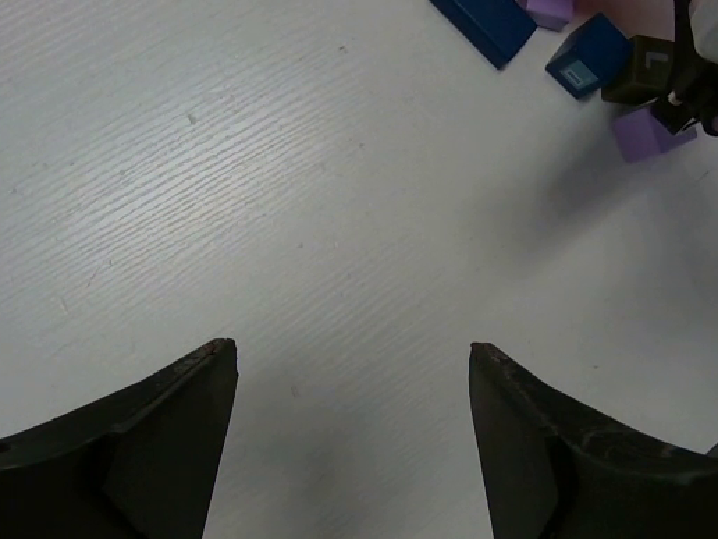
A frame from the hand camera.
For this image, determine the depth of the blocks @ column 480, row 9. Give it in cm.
Roughly 30.6 centimeters.
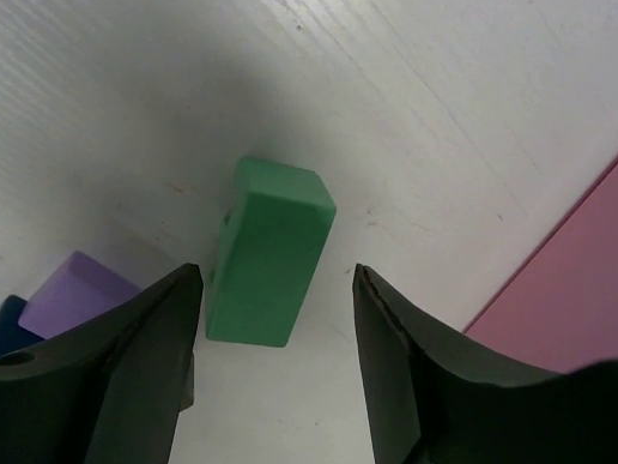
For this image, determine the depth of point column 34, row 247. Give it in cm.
Roughly 16.3 centimeters.
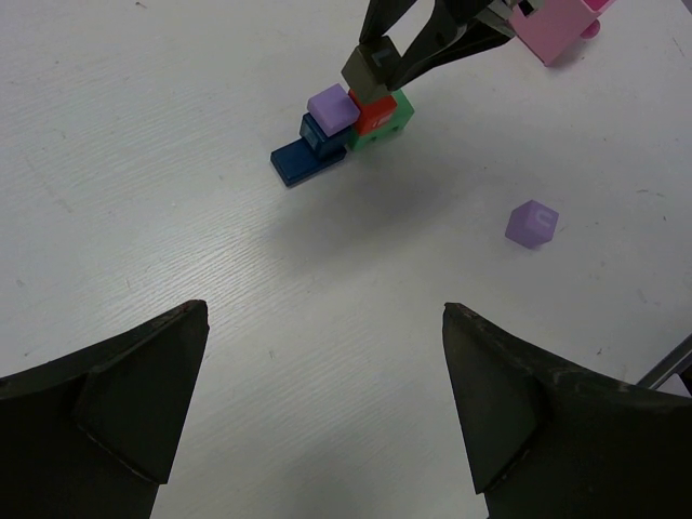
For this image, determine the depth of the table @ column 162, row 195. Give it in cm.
Roughly 34.2 centimeters.
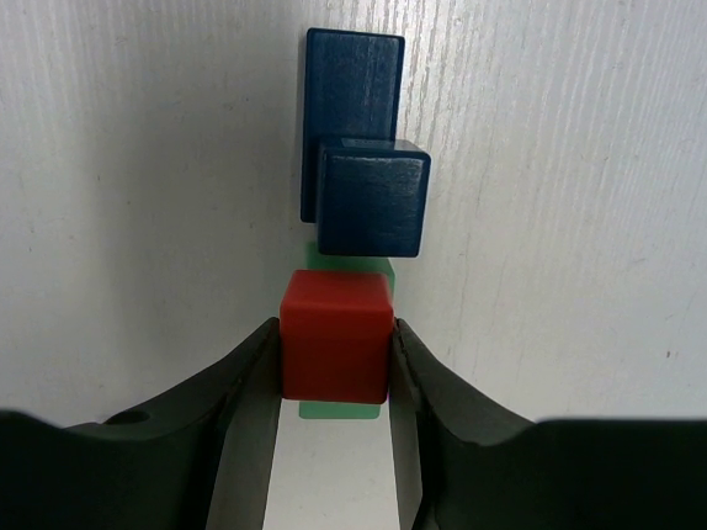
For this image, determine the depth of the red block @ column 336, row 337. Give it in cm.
Roughly 13.3 centimeters.
